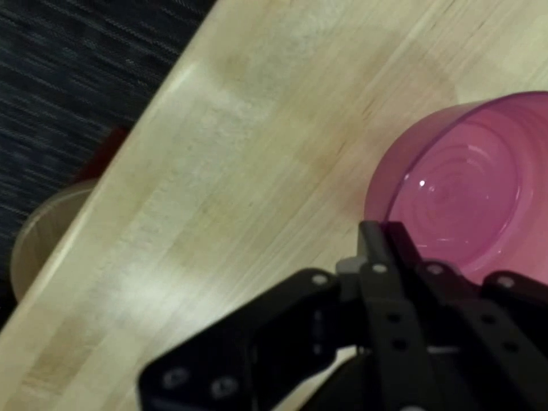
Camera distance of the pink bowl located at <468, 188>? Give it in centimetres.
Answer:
22.4 centimeters
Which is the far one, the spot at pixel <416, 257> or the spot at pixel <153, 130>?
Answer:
the spot at pixel <153, 130>
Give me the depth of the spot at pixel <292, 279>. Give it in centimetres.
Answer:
11.8 centimeters
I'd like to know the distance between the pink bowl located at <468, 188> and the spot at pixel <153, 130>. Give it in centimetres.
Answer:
17.3 centimeters
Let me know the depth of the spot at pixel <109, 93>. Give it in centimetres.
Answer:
116.6 centimeters
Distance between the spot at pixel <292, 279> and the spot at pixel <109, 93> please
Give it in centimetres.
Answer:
118.2 centimeters
